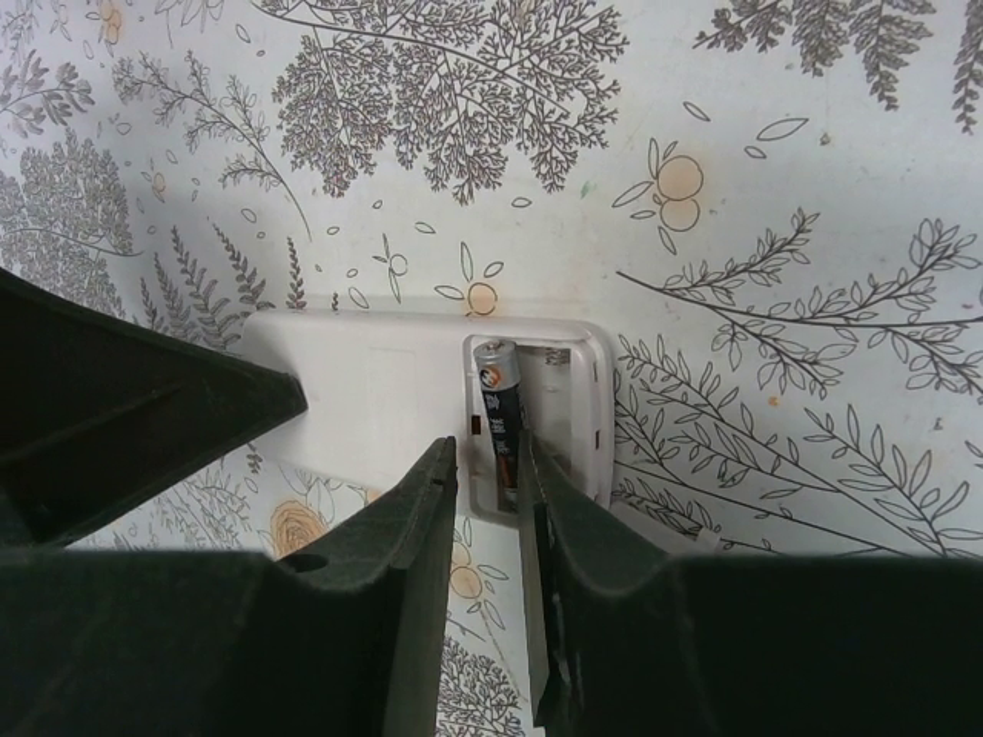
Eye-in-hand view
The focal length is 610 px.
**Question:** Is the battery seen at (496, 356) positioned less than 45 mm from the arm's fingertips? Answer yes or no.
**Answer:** yes

